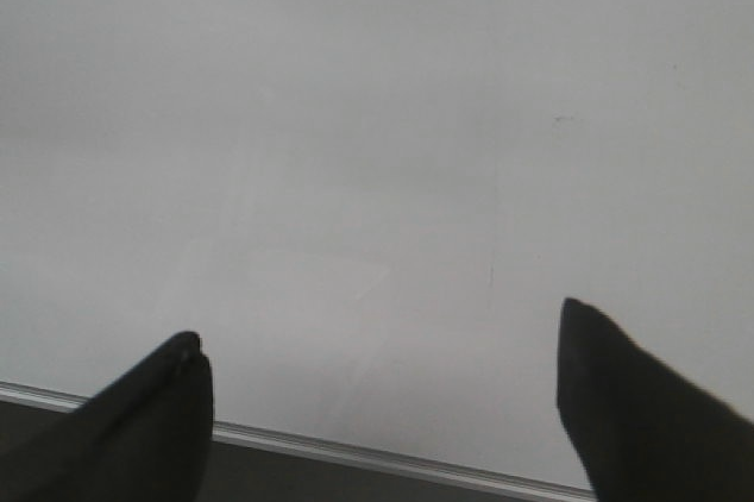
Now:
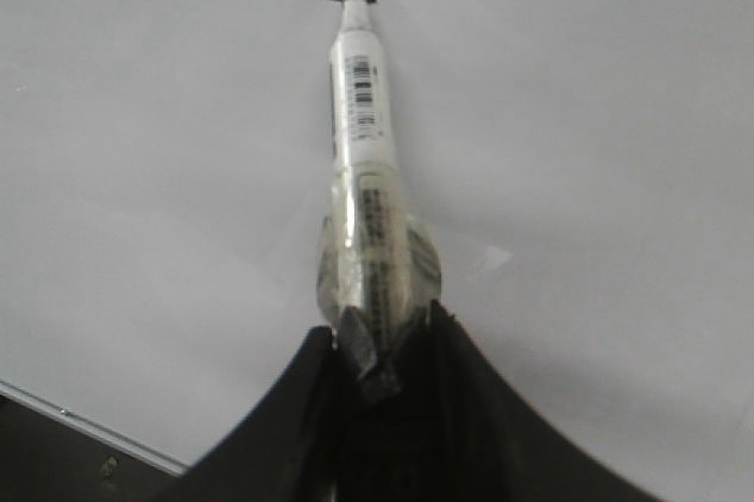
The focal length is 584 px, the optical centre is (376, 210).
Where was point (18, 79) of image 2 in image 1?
out of view
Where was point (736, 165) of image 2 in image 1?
out of view
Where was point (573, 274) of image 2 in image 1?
[366, 88]
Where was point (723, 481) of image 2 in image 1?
[489, 230]
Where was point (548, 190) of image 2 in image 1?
[339, 28]
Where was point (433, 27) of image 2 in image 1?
out of view
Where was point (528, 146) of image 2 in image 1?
out of view
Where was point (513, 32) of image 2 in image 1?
out of view
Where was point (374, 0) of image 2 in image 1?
out of view
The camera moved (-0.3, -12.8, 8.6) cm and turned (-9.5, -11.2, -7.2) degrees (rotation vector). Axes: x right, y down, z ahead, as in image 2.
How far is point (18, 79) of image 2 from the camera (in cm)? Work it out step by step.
Same point in image 1: out of view, so can't triangulate
Depth: about 24.5 cm
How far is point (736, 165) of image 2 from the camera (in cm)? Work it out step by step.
Same point in image 1: out of view, so can't triangulate
Depth: about 15.8 cm
